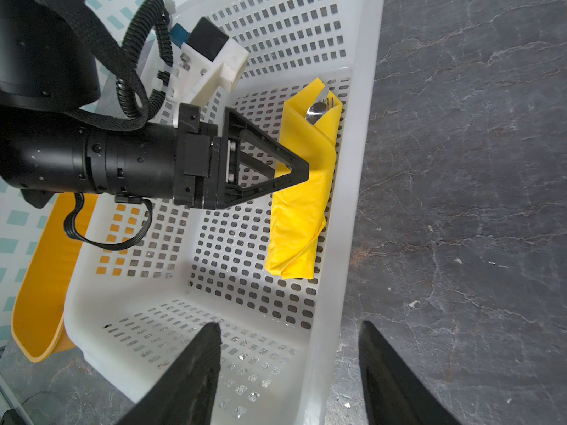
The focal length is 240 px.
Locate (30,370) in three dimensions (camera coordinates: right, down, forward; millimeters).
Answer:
(-444, 261, 438)

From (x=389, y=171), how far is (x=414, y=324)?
0.13 meters

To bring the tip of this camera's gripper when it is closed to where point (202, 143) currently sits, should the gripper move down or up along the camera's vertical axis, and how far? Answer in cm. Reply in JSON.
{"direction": "up", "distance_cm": 8.9}

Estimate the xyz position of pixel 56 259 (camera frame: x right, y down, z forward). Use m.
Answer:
(-0.379, 0.073, 0.409)

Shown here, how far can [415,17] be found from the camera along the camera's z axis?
24.8 centimetres

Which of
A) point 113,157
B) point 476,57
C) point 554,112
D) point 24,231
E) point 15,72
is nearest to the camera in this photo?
point 15,72

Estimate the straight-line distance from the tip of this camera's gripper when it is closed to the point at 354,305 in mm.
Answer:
137

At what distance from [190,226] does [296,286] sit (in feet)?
0.52

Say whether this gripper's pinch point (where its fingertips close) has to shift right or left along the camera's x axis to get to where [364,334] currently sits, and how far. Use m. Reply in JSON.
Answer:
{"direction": "right", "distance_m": 0.030}

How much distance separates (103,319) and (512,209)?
36.1cm

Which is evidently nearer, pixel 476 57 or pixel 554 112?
pixel 554 112

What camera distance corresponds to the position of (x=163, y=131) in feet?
0.54

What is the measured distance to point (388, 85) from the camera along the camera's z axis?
245 millimetres

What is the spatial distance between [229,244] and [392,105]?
230mm

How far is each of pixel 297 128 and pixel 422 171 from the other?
0.13 metres

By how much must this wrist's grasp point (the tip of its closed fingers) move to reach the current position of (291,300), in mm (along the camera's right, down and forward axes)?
(7, 35, 146)

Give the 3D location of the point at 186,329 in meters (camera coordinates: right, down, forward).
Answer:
(-0.094, 0.105, 0.236)

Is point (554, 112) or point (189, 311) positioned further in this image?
point (189, 311)

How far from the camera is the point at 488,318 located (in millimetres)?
170

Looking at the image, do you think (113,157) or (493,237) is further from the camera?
(493,237)

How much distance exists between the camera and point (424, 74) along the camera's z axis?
230mm

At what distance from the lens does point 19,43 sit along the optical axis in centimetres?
11.4

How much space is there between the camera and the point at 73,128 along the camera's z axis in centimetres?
15.0

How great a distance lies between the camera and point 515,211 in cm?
17.6

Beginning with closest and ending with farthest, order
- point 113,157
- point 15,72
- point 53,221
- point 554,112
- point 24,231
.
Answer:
point 15,72, point 113,157, point 554,112, point 53,221, point 24,231

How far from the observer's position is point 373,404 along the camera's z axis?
3.27 inches

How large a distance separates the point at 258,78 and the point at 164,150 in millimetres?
210
